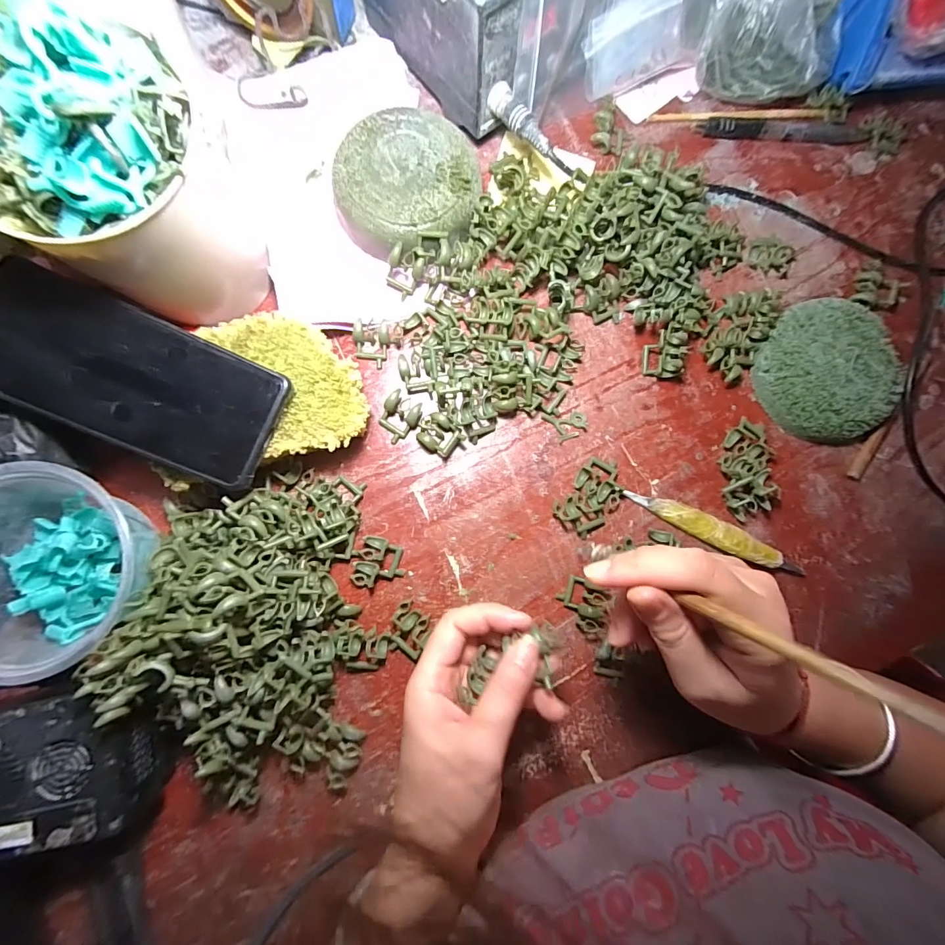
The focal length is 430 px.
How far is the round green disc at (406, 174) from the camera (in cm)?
30.9
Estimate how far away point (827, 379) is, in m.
0.31
